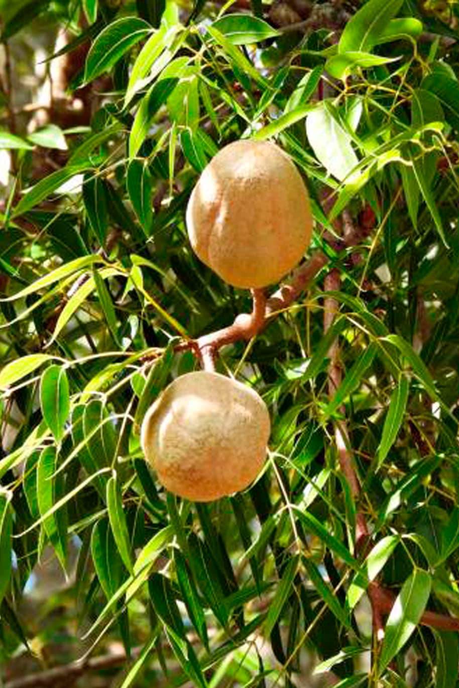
<question>Does the round tan fruit located at 249,214 have a width larger than 0.3 ft?</question>
<answer>No.</answer>
<question>Now find how far the round tan fruit located at 249,214 is from the dark green leaf located at 405,615. No need to be exact.</question>
<answer>~1 ft</answer>
<question>How far off is the narrow lanceolate leaf located at 49,501 from whoever took this picture? No need to be exact.</question>
<answer>Close to 5 ft.</answer>
<question>Please tell me the depth of the round tan fruit located at 249,214 as seen from the camera. No need to be exact.</question>
<answer>I'd say 4 ft.</answer>
<question>Check whether the width of the dark green leaf located at 405,615 is under 0.02 ft.</question>
<answer>No.</answer>
